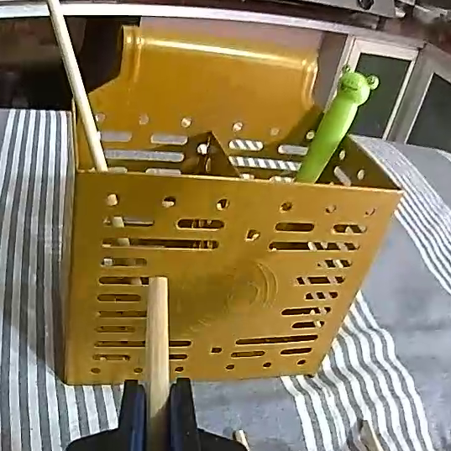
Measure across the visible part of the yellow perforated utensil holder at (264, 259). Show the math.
True size ≈ 18.0 cm
Edge pixels: (226, 378), (242, 42)
Apparent size = √((242 - 226)² + (378 - 42)²) = 336 px
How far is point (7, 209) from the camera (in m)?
0.365
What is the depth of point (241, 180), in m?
0.204
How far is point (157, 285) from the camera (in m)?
0.147
